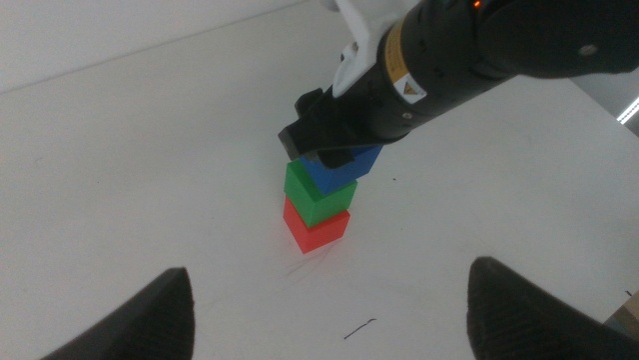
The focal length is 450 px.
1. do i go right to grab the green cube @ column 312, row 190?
Nope
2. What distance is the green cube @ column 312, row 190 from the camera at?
Approximately 16.9 in
